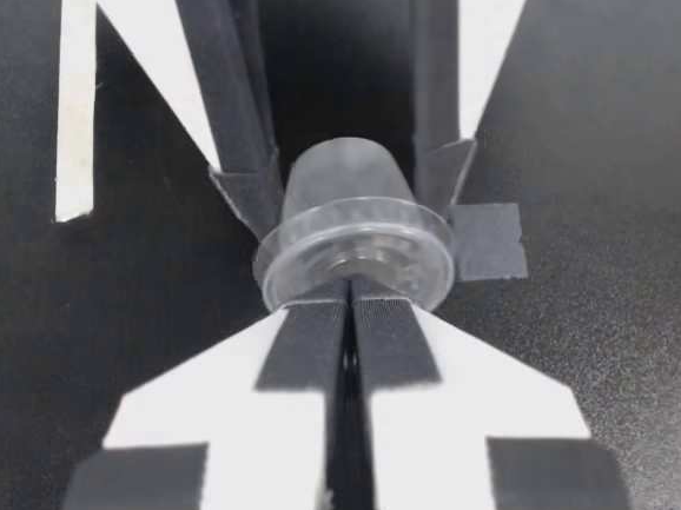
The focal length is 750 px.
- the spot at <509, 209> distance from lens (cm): 20.1
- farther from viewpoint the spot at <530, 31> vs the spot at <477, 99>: spot at <530, 31>
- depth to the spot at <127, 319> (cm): 18.4
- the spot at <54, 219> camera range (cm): 19.0
